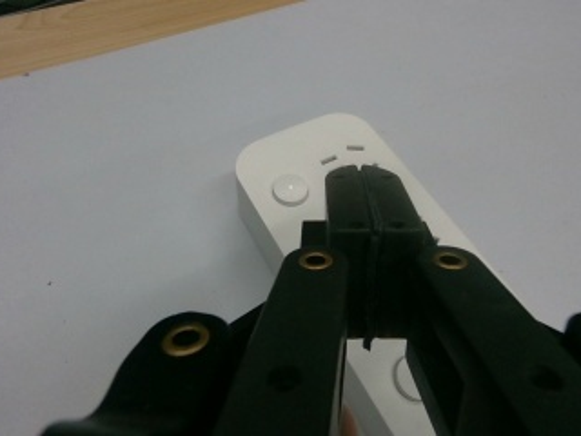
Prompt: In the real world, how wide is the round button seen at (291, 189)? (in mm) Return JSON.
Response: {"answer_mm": 15}

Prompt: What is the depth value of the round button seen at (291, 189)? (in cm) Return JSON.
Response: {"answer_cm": 16.2}

